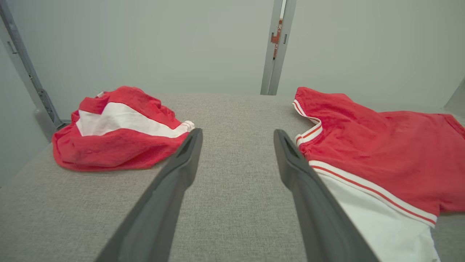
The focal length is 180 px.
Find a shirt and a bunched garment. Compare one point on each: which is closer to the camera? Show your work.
Shirt: at (381, 153), depth ≈ 25.8 cm
Bunched garment: at (120, 127), depth ≈ 21.3 cm
Depths: 21.3 < 25.8
Closer: bunched garment
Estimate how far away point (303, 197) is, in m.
0.067
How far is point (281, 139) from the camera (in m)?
0.095
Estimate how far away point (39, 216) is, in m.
0.180
